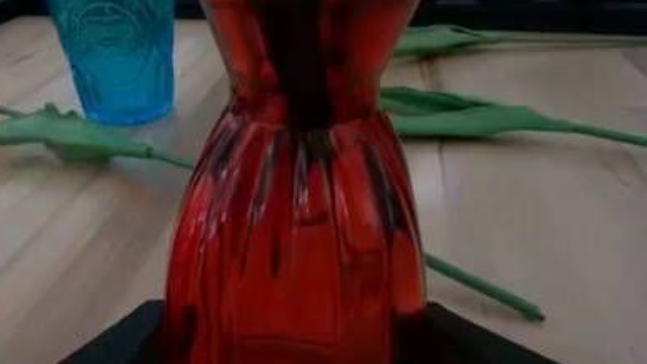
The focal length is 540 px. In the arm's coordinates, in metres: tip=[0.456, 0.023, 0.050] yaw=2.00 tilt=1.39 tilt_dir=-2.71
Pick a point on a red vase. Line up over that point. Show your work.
Red vase: at (289, 267)
Where the gripper would land: (300, 331)
Offset right in the image ≈ -0.003 m
Offset up in the image ≈ -0.006 m, after correcting for the viewing angle (in raw pixels, the point is above the landing spot)
Image right, in the arm's axes = (cos(yaw), sin(yaw)) = (cos(2.00), sin(2.00)) = (-0.416, 0.909)
Image up, in the arm's axes = (-sin(yaw), cos(yaw)) = (-0.909, -0.416)
Move = offset right × image right + offset up × image up = -0.003 × (-0.416, 0.909) + (-0.006) × (-0.909, -0.416) = (0.007, 0.000) m
Goal = tip + move = (0.456, 0.023) + (0.007, 0.000) = (0.463, 0.023) m
Length of the move = √(0.007² + 0.000²) = 0.007 m
Lined up to begin with (within 0.02 m)? 0.007 < 0.02, so yes
